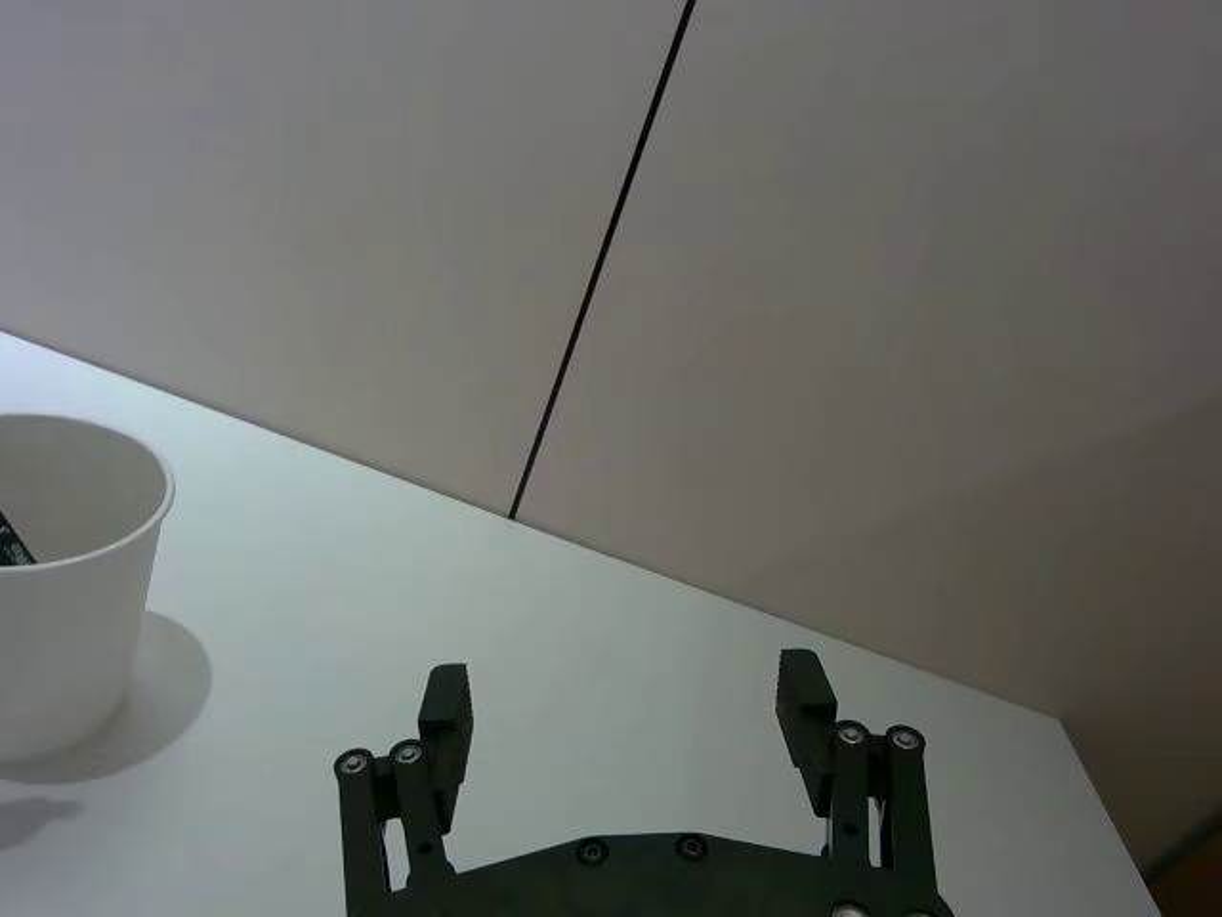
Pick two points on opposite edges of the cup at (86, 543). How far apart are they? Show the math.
Physical size ≈ 12.7 cm
Endpoints: (86, 421), (86, 734)
Size in pixels = 734 − 421 = 313 px
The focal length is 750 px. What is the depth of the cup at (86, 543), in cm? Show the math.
Distance from the camera = focal length × physical size ÷ size in pixels = 750 × 12.7 ÷ 313 = 30.4 cm
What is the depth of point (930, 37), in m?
0.36
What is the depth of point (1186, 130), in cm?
36.7
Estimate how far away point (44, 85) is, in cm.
42.5
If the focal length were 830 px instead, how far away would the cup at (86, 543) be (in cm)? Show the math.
Distance from the camera = focal length × physical size ÷ size in pixels = 830 × 12.7 ÷ 313 = 33.7 cm
